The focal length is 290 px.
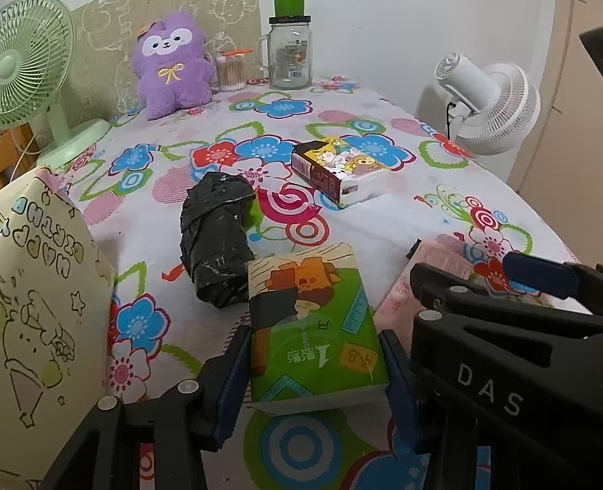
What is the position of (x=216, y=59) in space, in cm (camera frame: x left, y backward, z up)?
(16.1, -43.4, 34.8)

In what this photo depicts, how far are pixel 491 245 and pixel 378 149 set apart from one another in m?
0.155

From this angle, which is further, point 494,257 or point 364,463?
point 494,257

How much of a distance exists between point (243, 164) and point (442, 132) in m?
0.798

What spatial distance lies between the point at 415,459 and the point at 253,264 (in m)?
0.122

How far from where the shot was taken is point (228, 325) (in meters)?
0.148

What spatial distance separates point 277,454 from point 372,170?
0.193 m

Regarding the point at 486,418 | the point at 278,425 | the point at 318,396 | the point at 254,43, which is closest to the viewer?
the point at 486,418

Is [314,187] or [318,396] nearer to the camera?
[318,396]

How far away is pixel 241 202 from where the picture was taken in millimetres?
177

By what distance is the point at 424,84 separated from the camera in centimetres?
66.1

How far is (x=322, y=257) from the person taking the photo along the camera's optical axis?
0.432ft

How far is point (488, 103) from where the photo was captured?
20.61 inches

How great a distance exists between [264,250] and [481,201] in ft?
0.649

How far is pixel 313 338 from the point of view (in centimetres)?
10.4

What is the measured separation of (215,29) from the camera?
43.7 cm

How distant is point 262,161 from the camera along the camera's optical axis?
0.266m

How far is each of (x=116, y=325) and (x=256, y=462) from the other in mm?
118

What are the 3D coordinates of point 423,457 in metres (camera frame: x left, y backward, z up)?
(-0.055, -0.094, -0.096)

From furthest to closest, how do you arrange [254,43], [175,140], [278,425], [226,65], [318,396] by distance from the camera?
[254,43] > [226,65] > [175,140] > [278,425] > [318,396]

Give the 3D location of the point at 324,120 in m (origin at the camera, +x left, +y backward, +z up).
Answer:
(-0.028, -0.338, 0.159)

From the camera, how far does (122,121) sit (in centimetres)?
43.4

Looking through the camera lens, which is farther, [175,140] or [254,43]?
[254,43]
